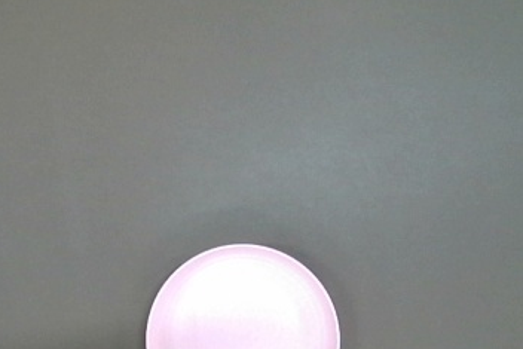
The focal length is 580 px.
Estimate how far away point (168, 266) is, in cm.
61.1
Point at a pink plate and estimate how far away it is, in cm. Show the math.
Position in the image: (242, 331)
Endpoints: (146, 340), (339, 340)
Size in pixels = 339 − 146 = 193 px
Physical size ≈ 19.7 cm
Distance = focal length × physical size / size in pixels = 580 × 19.7 / 193 = 59.2 cm
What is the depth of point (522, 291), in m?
0.599
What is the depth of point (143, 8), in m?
0.600
